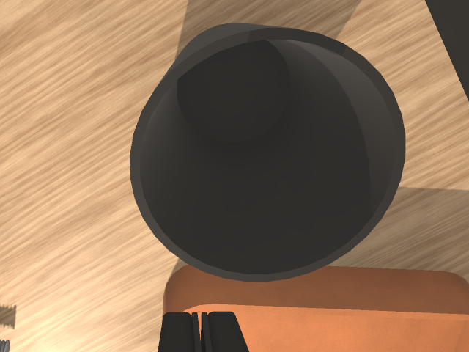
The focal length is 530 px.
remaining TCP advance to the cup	10.2 centimeters
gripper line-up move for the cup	Right: 3.7 centimeters, up: 1.4 centimeters
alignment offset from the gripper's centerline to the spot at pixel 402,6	Right: 9.4 centimeters, up: 7.4 centimeters
